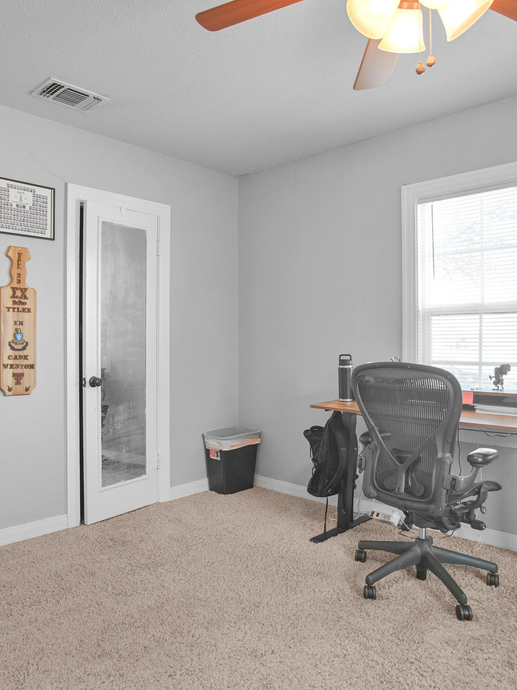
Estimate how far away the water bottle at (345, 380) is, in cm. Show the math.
Edge pixels: (345, 353), (345, 401)
Actual size ~ 28.7 cm
Size in pixels = 401 - 353 = 48 px
Focal length ~ 490 px
Depth = focal length * actual size / size in pixels = 490 * 28.7 / 48 = 293.0 cm
